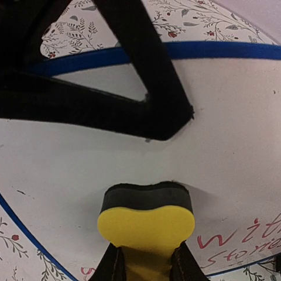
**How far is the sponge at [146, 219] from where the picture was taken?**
7.1 centimetres

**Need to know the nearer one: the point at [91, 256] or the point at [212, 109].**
the point at [212, 109]

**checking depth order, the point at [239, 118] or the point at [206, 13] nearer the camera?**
the point at [239, 118]

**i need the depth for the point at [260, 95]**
6.4 centimetres

